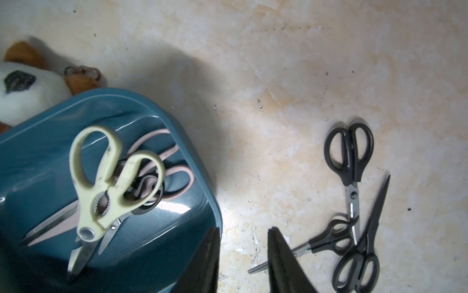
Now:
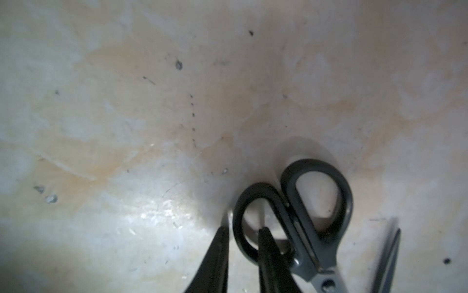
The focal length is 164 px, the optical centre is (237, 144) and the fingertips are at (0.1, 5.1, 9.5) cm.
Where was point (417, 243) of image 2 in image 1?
[396, 191]
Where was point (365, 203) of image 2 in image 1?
[377, 157]
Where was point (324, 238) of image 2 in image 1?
[359, 164]
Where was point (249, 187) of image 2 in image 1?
[334, 129]
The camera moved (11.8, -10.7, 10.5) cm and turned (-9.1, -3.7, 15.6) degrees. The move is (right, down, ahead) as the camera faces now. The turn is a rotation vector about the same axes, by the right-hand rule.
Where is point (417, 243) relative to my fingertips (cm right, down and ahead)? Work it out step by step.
Same point in image 1: (396, 191)
Lens distortion: small
Corrected for the turn = (396, 191) rotated by (9.1, 3.7, -15.6) degrees = (420, 119)
Shift in y = 119 - 243 = -124 px
Pixels from centre = 119 - 144 = -25 px
Depth = (focal length × move down - pixels from centre × move ahead) / shift = (164 × (-10.7) - (-25) × 10.5) / (-124) = (-1754.8 - (-262.5)) / (-124) = -1492.3 / (-124) = 12.0 cm
Right of the camera ≈ 13.2 cm
Down from the camera ≈ 6.8 cm
Offset = (right, down, depth) - fingertips = (13.2, 6.8, 12.0) - (0.1, 5.1, 9.5) = (13.1, 1.7, 2.5) cm
Is that point where the fingertips would close? no
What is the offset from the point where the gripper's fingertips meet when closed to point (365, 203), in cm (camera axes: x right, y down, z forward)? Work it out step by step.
Same point in image 1: (377, 157)
Lens distortion: small
Corrected for the turn = (377, 157) rotated by (9.1, 3.7, -15.6) degrees = (394, 88)
Shift in y = 88 - 203 = -115 px
Pixels from centre = 88 - 144 = -56 px
Depth = (focal length × move down - pixels from centre × move ahead) / shift = (164 × (-10.7) - (-56) × 10.5) / (-115) = (-1754.8 - (-588)) / (-115) = -1166.8 / (-115) = 10.1 cm
Right of the camera ≈ 7.8 cm
Down from the camera ≈ 3.4 cm
Offset = (right, down, depth) - fingertips = (7.8, 3.4, 10.1) - (0.1, 5.1, 9.5) = (7.7, -1.7, 0.6) cm
Is that point where the fingertips would close? no
